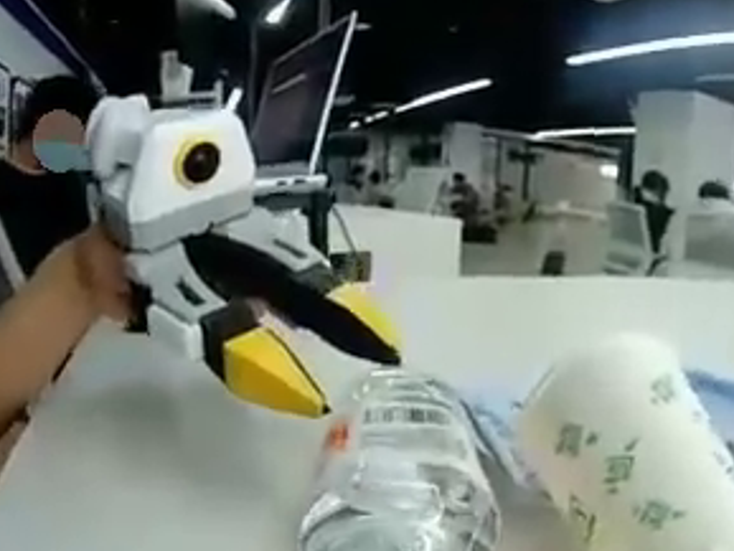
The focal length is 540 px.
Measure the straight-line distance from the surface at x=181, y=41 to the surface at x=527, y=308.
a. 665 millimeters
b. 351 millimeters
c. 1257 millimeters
c
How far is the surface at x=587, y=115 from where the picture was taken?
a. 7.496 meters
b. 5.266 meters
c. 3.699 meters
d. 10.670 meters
b
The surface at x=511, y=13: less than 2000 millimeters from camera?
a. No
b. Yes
a
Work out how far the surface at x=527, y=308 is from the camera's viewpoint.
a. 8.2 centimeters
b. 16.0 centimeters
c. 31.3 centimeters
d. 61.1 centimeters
d
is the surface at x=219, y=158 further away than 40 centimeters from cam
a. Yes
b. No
b
